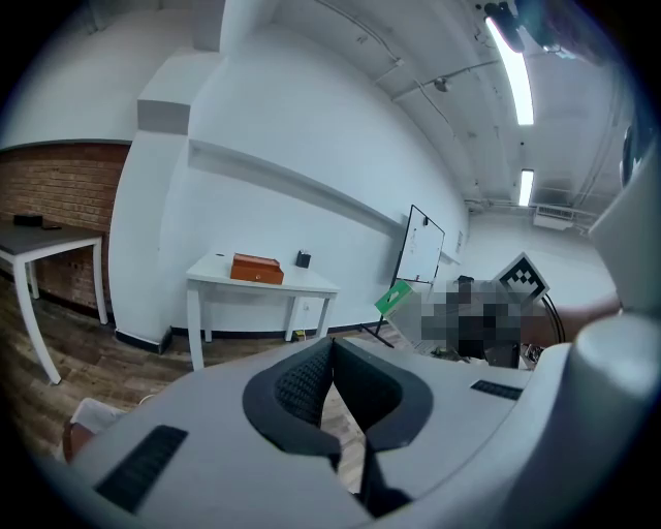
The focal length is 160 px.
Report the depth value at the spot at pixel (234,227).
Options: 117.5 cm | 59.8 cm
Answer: 117.5 cm
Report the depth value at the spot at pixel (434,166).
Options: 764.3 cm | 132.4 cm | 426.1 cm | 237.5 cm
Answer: 237.5 cm
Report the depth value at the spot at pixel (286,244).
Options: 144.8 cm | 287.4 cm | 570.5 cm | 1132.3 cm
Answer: 144.8 cm
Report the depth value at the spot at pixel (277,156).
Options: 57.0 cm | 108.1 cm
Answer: 108.1 cm
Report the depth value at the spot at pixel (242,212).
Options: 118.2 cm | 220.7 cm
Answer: 118.2 cm
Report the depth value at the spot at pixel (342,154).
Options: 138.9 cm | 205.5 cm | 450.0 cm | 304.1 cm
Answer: 138.9 cm
